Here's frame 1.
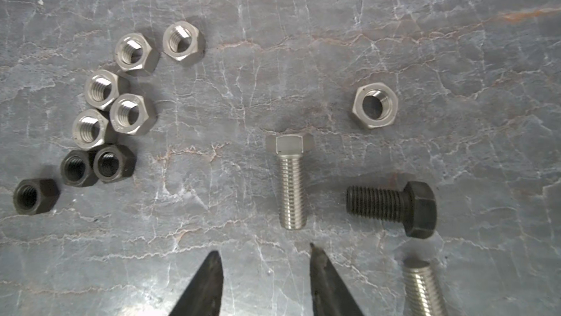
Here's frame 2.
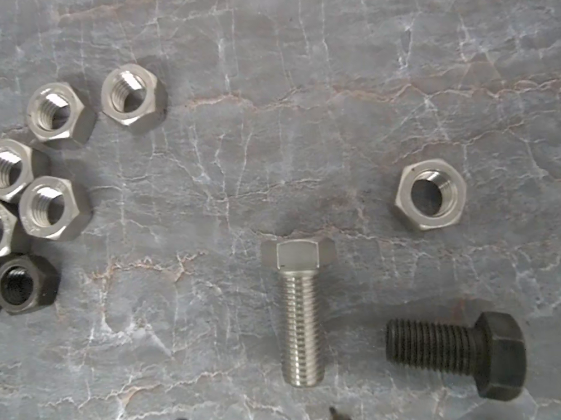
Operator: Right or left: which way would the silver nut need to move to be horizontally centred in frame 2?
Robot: right
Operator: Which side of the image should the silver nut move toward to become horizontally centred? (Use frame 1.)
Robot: right
